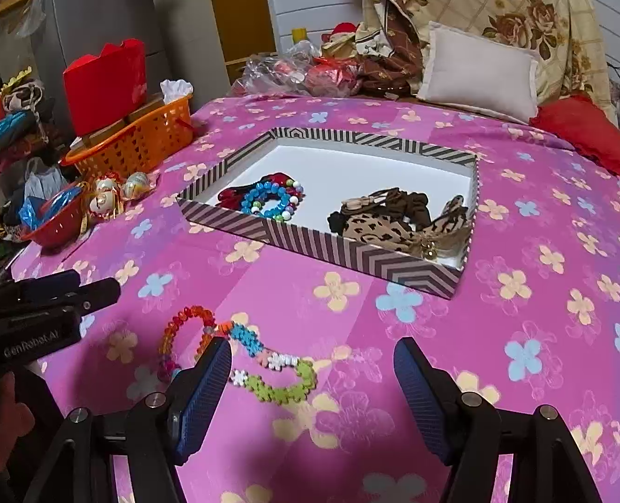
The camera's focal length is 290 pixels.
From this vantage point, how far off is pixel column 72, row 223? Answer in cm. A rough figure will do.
~38 cm.
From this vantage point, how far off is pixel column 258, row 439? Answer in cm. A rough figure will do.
~15 cm.
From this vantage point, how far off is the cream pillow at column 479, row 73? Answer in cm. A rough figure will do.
~67 cm.
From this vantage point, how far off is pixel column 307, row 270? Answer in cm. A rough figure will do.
~26 cm.
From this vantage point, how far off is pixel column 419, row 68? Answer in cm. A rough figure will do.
~77 cm.
